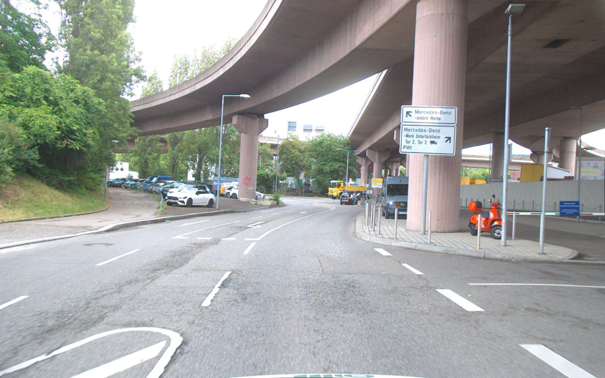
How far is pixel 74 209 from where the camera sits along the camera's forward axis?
2362 centimetres

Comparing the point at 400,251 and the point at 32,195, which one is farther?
the point at 32,195

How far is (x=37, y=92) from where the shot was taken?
23.6 m

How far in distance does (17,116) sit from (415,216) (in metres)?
18.3

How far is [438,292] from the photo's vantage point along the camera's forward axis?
318 inches

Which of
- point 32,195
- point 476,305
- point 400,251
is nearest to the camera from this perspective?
point 476,305

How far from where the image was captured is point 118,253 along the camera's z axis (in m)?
12.5

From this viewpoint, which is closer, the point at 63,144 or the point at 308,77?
the point at 63,144

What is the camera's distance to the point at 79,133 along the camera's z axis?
2549cm

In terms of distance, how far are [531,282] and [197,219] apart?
22104 millimetres

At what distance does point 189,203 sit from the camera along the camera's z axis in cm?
3717

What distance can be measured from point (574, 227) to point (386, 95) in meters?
35.8

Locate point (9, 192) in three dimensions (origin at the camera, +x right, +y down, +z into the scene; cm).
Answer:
(-1253, 28, 2142)

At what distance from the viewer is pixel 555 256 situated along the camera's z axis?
1319 cm

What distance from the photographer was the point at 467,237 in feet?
56.0

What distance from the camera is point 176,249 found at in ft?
44.5

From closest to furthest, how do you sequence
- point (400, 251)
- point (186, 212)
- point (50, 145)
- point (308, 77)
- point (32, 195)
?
1. point (400, 251)
2. point (32, 195)
3. point (50, 145)
4. point (186, 212)
5. point (308, 77)

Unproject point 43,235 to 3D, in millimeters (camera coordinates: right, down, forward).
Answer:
(-8488, 1517, 16390)

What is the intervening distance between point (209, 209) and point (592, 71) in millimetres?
33408

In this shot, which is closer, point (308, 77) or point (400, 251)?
point (400, 251)

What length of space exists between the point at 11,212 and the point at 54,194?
466 centimetres

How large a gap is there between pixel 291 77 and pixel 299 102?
6.68m

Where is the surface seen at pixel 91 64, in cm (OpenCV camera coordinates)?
(-1289, -691, 3032)
